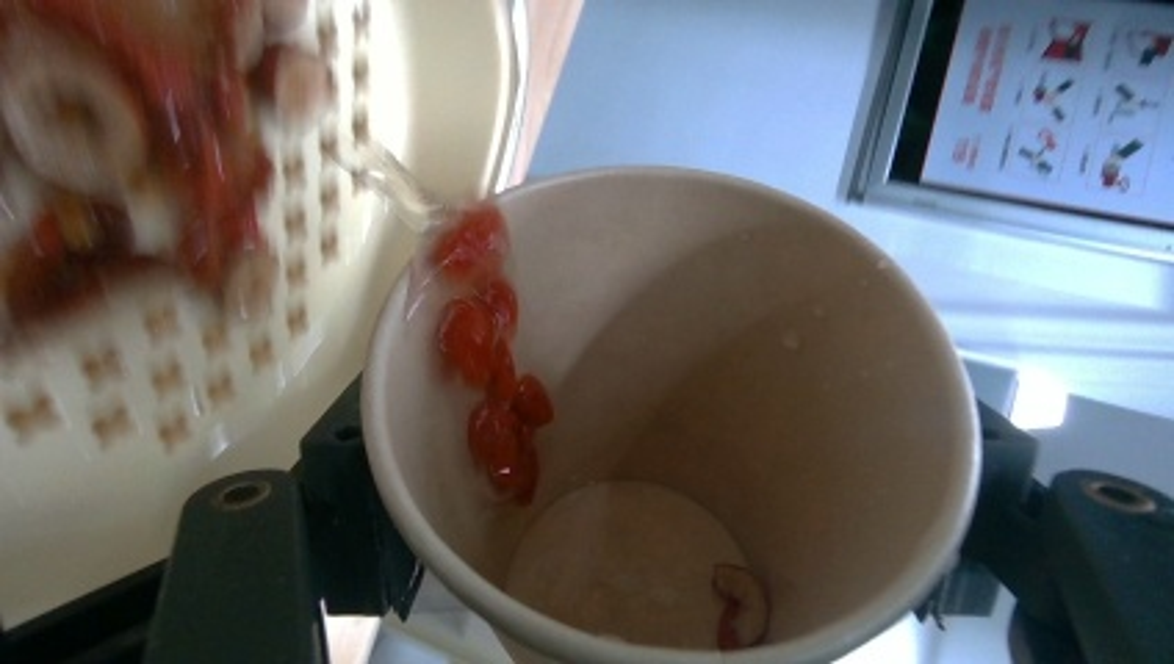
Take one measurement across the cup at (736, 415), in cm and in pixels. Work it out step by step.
True size ≈ 7.0 cm
Edge pixels: (364, 415), (976, 415)
Size in pixels = 976 − 364 = 612 px
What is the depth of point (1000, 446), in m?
0.070
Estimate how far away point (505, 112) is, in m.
0.149
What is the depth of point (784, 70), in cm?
147.6
